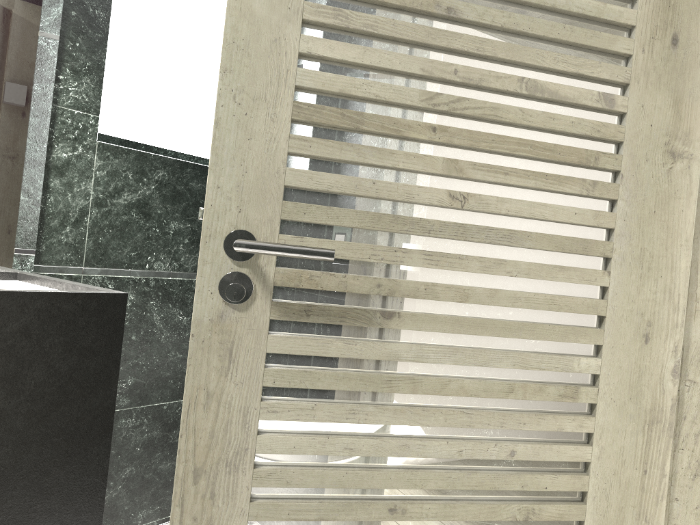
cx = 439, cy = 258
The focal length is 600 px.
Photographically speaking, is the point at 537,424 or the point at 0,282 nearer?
the point at 537,424

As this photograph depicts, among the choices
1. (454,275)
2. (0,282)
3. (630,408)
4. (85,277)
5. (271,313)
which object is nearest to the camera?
(271,313)

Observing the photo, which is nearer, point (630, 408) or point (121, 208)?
point (630, 408)

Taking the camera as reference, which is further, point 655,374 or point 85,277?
point 85,277

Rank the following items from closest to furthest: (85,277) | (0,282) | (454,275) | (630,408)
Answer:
1. (454,275)
2. (630,408)
3. (0,282)
4. (85,277)

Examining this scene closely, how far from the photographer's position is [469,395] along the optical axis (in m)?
1.26

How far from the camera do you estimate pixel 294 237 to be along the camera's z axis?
1172 mm

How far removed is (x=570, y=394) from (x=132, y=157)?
1900mm

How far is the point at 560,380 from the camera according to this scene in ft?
4.39

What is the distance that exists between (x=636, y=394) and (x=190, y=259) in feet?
6.39

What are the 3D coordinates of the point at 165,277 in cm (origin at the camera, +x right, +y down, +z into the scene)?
(-113, 8, 246)

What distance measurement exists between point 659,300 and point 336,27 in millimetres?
920

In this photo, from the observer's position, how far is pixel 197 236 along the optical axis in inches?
101

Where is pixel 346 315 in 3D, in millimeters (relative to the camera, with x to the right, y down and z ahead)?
(-188, 115, 1199)

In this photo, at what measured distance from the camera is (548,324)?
1313 mm

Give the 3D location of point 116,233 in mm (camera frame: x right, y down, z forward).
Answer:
(-1231, -94, 2277)

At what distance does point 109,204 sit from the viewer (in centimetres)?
224

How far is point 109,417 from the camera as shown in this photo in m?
1.68

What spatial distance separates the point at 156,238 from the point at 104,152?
38 cm

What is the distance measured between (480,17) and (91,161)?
1647mm

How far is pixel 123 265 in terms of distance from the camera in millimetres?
2309

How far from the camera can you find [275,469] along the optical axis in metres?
1.17

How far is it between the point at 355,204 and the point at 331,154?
11 cm
